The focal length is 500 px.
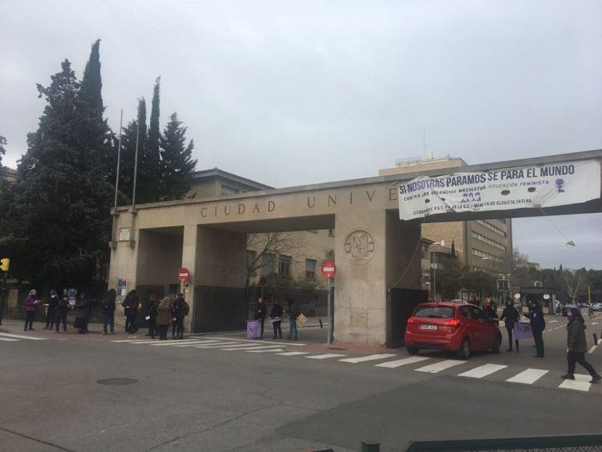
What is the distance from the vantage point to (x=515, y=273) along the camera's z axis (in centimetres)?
6738

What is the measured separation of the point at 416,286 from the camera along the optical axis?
20.1 m

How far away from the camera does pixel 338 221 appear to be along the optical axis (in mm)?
19297

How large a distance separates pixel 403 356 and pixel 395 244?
4784 mm

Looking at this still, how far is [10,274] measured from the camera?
29.5m

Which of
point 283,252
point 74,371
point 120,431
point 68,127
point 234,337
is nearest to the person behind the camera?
point 120,431

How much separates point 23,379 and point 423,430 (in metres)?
7.56

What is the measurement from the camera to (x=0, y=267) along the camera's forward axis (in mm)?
23453

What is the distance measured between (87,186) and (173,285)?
9193mm

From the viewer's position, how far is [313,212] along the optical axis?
20047 millimetres

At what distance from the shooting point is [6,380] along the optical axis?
945 centimetres

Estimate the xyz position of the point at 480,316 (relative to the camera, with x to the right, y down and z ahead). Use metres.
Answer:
(5.81, 2.92, 16.17)

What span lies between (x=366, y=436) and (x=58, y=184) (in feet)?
91.8

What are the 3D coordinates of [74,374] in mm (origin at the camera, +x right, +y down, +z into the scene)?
(-4669, 3056, 10305)

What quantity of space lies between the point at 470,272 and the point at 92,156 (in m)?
45.2

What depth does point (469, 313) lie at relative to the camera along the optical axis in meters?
15.5

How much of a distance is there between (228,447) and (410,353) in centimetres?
1089

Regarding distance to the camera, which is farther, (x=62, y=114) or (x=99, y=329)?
(x=62, y=114)

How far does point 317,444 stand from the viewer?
19.3ft

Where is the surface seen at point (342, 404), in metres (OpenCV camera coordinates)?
(0.68, 2.89, 8.08)

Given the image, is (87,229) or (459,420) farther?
(87,229)

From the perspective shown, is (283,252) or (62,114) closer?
(62,114)

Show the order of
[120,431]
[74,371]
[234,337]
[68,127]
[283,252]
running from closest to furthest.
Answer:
[120,431] → [74,371] → [234,337] → [68,127] → [283,252]
